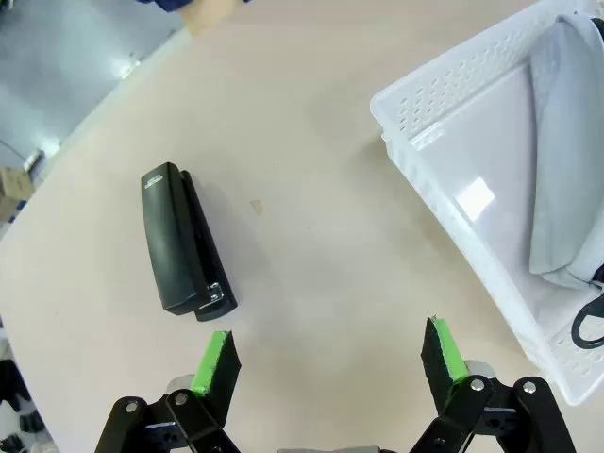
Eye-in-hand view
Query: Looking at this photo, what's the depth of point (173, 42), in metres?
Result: ~1.387 metres
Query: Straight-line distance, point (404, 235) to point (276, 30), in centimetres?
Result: ~21.6 centimetres
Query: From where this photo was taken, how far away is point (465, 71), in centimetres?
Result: ~19.6 centimetres
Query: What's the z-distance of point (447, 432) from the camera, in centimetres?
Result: ~7.1 centimetres
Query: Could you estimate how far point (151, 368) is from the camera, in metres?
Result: ~0.261 metres
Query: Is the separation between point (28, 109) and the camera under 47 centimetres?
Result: no
